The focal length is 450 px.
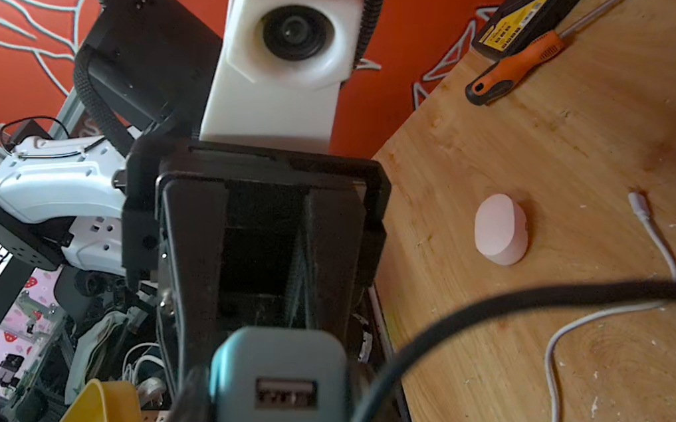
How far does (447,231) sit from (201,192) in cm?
39.7

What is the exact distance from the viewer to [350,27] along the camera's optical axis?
134 millimetres

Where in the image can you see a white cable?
(638, 207)

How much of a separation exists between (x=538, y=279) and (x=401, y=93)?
0.396m

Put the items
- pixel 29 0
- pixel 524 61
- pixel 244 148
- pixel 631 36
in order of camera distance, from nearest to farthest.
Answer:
pixel 244 148, pixel 631 36, pixel 524 61, pixel 29 0

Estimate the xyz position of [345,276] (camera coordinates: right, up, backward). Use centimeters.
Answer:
(0.1, -1.8, -14.9)

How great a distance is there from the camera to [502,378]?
1.279 feet

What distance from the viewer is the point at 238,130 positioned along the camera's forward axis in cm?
16.4

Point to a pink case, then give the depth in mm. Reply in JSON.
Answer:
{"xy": [500, 228], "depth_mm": 422}

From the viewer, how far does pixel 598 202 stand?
392 millimetres

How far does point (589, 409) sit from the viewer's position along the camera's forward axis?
335 millimetres

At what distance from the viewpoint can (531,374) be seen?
374 mm

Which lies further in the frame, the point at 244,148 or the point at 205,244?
the point at 244,148

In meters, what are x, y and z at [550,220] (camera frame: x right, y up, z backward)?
(0.180, -0.003, -0.418)

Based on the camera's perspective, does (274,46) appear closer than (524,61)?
Yes

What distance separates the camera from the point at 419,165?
0.608 meters

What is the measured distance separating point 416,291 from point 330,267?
373 mm

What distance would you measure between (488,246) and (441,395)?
12.6 centimetres

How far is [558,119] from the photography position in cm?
46.0
